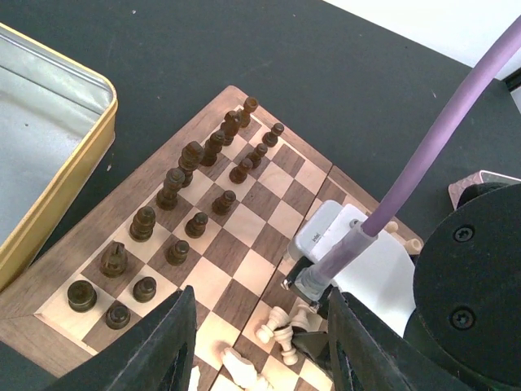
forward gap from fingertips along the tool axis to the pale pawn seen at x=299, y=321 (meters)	0.122
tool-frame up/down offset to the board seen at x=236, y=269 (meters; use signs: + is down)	+0.094
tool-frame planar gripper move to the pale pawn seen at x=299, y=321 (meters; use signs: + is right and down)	+0.029, +0.135
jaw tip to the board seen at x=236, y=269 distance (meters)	0.169
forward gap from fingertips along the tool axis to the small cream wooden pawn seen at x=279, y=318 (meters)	0.117
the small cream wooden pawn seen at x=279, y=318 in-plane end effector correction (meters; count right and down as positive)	+0.012, +0.126
